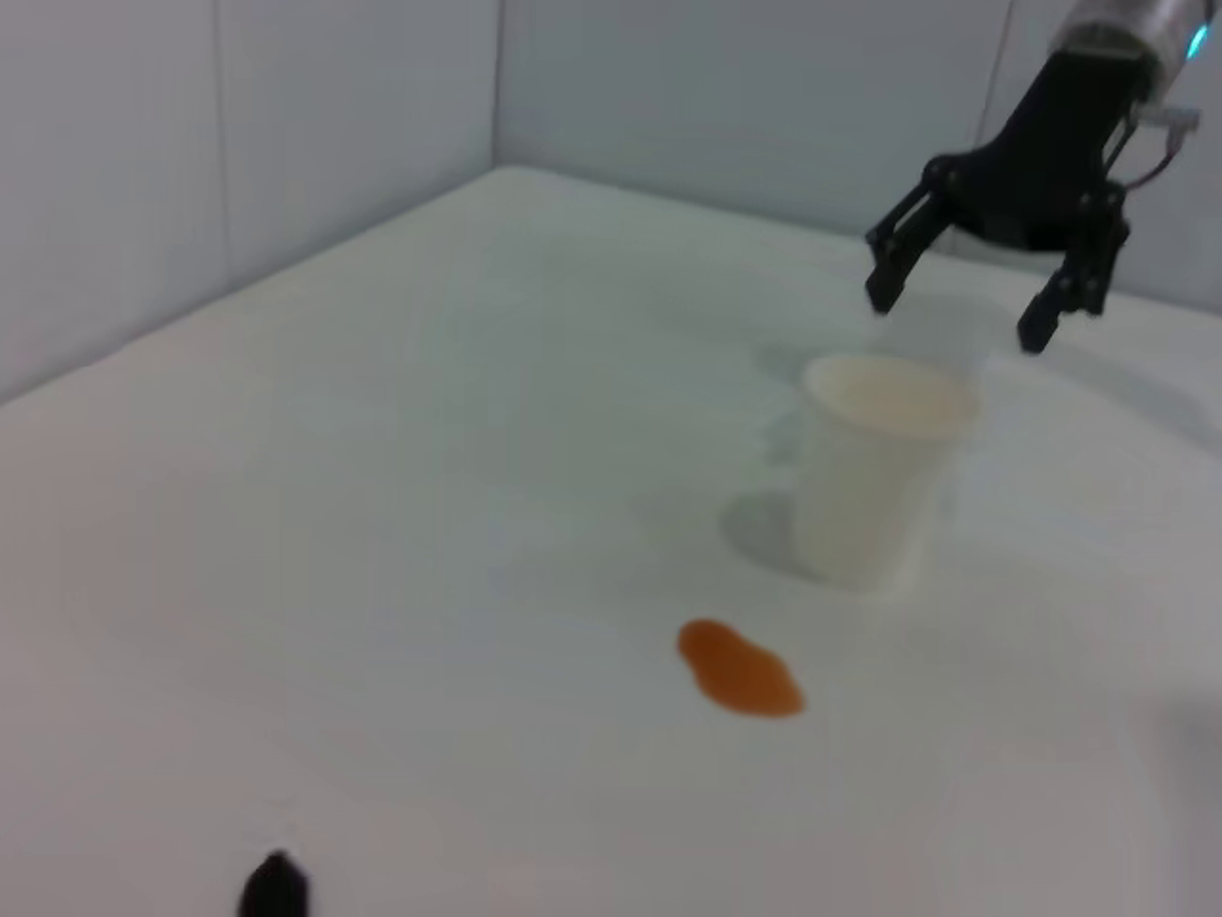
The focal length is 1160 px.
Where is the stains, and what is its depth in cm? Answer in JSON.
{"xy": [739, 669], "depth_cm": 42.4}
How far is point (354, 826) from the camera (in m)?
0.337
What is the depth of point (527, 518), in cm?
49.3
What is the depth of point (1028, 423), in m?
0.653
